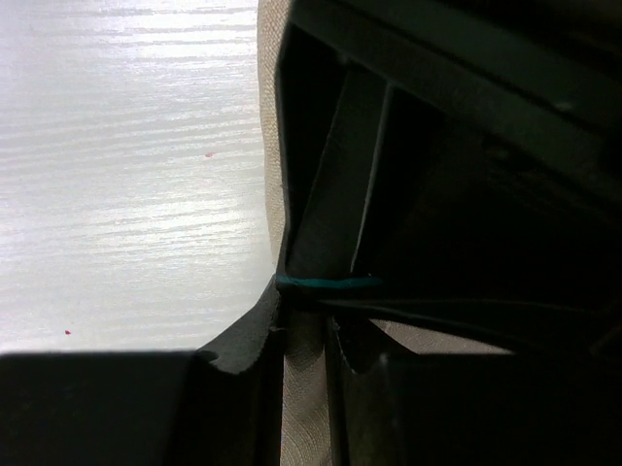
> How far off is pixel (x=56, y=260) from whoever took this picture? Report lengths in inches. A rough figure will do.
Roughly 6 in.
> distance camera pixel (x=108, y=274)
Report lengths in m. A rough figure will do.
Roughly 0.15 m.
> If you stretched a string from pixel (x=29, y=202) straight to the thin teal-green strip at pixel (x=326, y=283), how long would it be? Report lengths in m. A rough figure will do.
Roughly 0.12 m.
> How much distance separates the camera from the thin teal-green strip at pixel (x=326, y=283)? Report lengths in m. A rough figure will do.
Roughly 0.10 m.
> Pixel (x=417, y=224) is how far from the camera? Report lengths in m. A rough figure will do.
Roughly 0.07 m.
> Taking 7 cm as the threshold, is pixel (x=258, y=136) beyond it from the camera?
Yes.
